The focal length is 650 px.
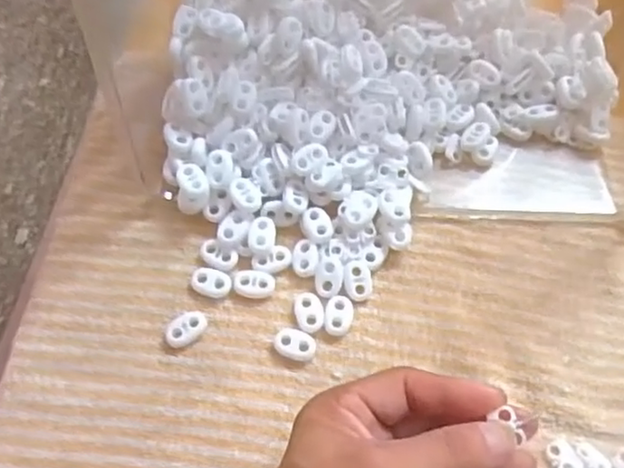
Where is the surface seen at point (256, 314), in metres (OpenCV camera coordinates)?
(-0.030, 0.045, 0.359)

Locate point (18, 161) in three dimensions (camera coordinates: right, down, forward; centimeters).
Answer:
(-45.9, -11.4, 103.5)

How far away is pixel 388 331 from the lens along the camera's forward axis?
35.3 cm

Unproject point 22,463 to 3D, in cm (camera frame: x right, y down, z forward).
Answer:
(-14.3, 11.4, 32.6)

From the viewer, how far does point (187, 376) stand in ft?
1.133

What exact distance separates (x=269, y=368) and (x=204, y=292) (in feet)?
0.183

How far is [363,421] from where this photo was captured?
0.897 ft

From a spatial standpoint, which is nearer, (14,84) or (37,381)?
(37,381)

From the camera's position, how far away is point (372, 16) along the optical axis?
400 millimetres

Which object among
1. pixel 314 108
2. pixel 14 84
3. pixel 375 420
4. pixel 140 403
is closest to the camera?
pixel 375 420

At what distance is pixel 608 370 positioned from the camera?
13.47 inches

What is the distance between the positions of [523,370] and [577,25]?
0.726 feet

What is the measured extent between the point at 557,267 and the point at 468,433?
0.149 metres

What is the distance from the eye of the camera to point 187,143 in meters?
0.376

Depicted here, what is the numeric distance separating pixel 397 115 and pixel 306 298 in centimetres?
12.3

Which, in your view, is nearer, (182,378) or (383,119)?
(182,378)

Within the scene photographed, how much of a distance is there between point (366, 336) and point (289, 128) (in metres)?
0.127

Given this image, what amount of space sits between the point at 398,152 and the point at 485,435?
17.9cm

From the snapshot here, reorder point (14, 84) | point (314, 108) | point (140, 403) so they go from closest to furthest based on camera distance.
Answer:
point (140, 403) → point (314, 108) → point (14, 84)

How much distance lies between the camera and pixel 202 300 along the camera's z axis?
0.361m

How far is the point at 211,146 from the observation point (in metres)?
0.380

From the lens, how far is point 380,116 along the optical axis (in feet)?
1.256

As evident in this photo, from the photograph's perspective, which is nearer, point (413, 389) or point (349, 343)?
point (413, 389)
